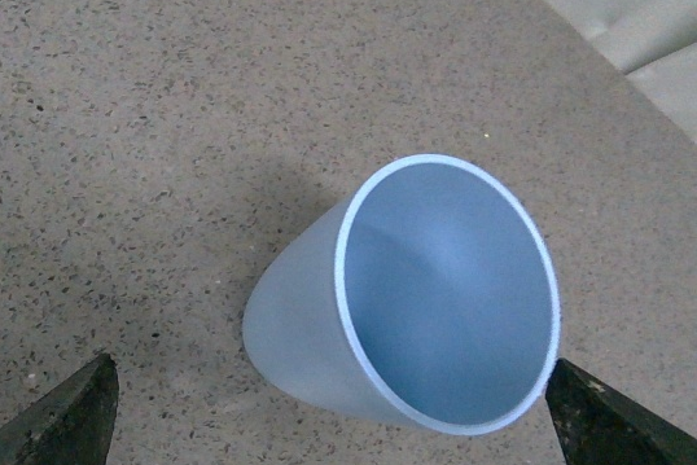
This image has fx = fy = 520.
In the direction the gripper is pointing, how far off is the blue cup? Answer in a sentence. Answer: Along where the gripper points, the separation between its tips and the blue cup is 3.6 in.
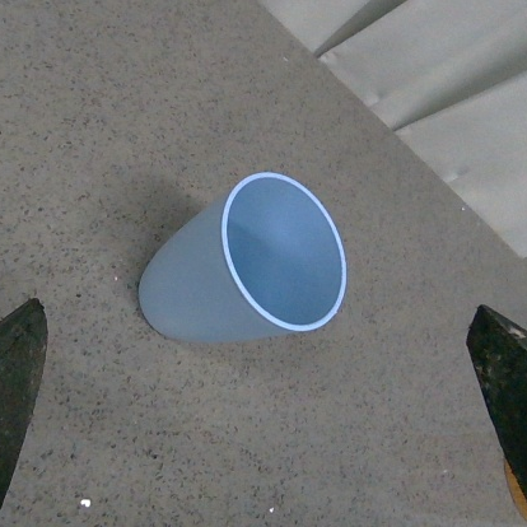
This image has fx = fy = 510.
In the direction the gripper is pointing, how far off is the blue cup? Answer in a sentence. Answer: Along where the gripper points, the separation between its tips and the blue cup is 6.7 in.
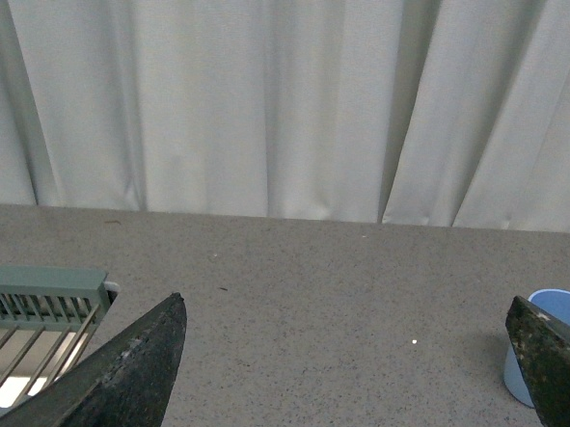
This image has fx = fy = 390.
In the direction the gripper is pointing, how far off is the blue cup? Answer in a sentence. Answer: Along where the gripper points, the separation between its tips and the blue cup is 8.4 in.
